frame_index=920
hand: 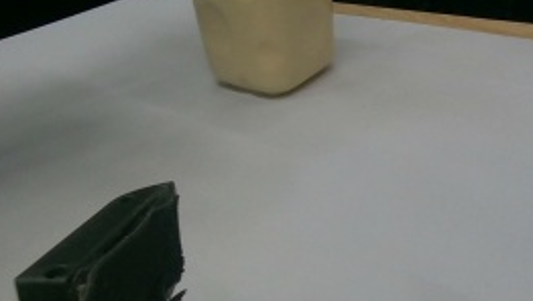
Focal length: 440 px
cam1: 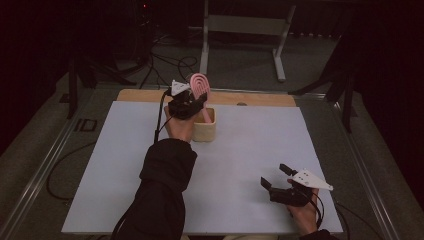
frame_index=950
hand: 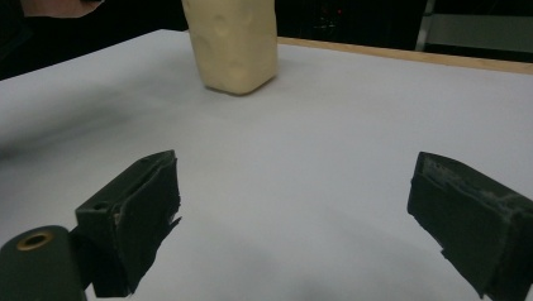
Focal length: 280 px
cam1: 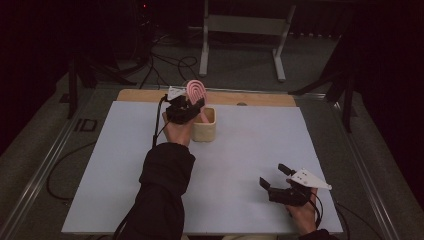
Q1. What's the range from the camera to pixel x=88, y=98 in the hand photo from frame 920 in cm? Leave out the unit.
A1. 39

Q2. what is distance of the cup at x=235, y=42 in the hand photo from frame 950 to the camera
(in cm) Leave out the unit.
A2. 29

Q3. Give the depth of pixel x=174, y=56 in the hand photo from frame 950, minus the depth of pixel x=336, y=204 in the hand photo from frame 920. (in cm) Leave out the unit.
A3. 25

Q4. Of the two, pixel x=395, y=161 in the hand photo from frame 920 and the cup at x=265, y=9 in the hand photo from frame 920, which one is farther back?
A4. cup at x=265, y=9 in the hand photo from frame 920

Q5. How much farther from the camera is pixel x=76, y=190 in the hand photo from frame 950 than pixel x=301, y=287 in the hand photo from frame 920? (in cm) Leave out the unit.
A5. 4

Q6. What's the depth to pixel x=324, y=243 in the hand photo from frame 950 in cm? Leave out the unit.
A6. 17

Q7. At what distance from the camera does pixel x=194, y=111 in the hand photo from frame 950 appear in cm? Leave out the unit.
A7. 31

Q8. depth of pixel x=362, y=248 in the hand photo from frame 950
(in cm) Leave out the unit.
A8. 16

